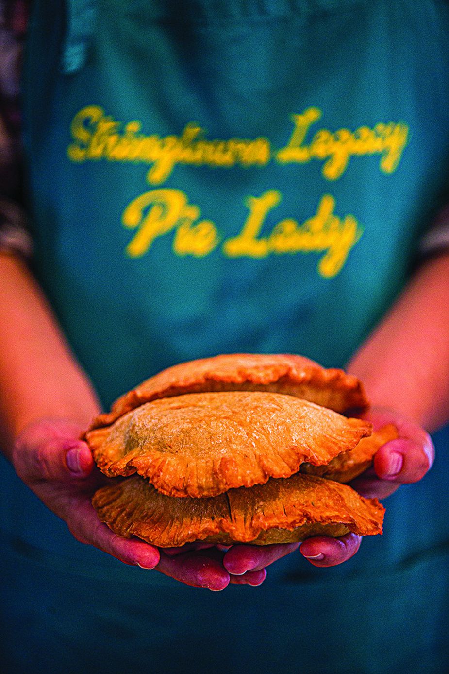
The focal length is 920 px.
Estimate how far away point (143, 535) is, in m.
0.460
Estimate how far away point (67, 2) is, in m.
0.626
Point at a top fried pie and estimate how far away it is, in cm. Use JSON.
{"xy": [221, 440], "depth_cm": 47.1}
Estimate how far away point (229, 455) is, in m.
0.459
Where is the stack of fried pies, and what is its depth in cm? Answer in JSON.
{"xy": [236, 454], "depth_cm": 46.3}
